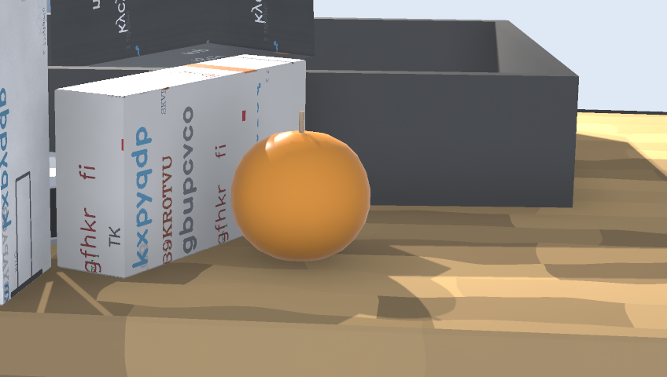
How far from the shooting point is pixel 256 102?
844mm

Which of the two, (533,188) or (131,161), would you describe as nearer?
(131,161)

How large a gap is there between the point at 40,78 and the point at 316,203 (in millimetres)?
139

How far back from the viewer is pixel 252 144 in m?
0.84

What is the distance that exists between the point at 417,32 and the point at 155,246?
466 mm

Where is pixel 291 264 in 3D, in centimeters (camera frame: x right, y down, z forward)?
(-2.0, 3.7, 79.4)

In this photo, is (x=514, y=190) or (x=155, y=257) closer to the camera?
(x=155, y=257)

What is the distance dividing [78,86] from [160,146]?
0.05 m

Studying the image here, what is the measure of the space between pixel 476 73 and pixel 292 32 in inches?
6.75

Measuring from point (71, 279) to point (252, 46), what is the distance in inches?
11.90

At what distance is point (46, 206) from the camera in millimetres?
767

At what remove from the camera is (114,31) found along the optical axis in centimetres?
105.7

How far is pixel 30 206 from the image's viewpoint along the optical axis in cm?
74.3

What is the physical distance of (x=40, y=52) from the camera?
2.451 ft

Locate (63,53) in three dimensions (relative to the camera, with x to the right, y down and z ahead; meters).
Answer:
(-0.179, -0.090, 1.092)

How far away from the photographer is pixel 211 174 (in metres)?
0.81

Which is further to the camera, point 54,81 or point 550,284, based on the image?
point 54,81

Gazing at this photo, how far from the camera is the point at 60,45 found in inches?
43.09

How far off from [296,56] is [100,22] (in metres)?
0.13

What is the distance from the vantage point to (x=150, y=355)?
0.70 metres

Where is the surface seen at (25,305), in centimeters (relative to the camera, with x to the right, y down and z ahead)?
(-13.4, 5.1, 71.5)
